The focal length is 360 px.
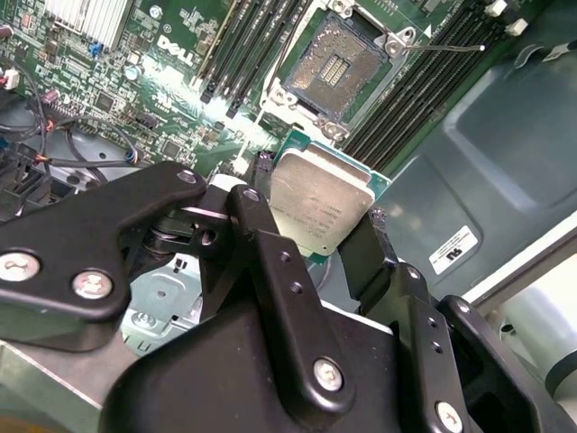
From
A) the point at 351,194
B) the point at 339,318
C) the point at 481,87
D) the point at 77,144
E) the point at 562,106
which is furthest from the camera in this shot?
the point at 77,144

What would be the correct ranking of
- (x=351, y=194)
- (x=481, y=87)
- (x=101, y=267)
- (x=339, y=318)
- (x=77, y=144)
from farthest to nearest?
(x=77, y=144) > (x=481, y=87) > (x=351, y=194) > (x=339, y=318) > (x=101, y=267)

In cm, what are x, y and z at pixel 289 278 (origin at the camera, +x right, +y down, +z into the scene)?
(0.1, 1.5, 8.1)

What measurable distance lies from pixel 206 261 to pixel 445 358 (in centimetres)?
7.1

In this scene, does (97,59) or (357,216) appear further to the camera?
(97,59)

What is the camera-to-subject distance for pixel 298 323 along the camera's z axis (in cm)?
6.9

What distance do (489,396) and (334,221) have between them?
0.264 feet

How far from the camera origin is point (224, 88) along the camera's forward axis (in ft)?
0.85

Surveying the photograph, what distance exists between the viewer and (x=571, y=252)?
154 millimetres

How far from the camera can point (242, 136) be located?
0.28 m

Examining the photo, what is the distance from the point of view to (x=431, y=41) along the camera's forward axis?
0.798ft

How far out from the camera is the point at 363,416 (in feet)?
0.22

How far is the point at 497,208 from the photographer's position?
19.3 cm

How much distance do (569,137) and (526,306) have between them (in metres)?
0.26

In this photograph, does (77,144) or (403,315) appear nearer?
(403,315)

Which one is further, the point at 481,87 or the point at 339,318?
the point at 481,87

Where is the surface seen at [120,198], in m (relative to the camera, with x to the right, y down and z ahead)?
(-0.039, -0.004, 0.084)

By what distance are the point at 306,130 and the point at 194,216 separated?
0.609 feet

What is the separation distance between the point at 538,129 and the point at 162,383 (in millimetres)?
226

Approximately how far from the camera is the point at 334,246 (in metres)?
0.16

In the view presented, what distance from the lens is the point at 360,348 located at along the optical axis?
0.273ft

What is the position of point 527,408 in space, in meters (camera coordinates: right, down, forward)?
(0.059, 0.047, 0.086)

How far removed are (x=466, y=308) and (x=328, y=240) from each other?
0.06 meters
